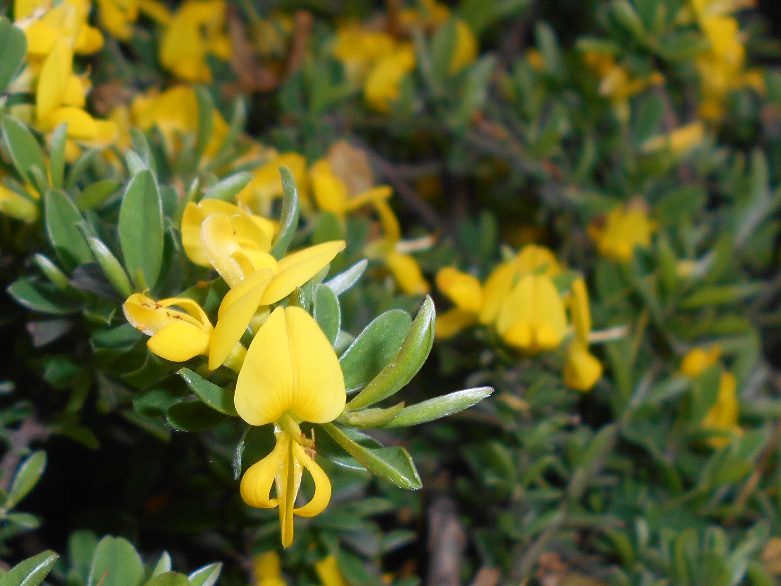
**Question:** How far away does the yellow flower at 287,403 sit from the point where this was shot?
**Answer:** about 9.7 cm

**Question:** Could you estimate how far point 45,28 is from the camera?
**Answer:** about 12.8 cm

**Question:** Compute the depth of point 51,81 in camera coordinates.
**Answer:** about 12.6 cm

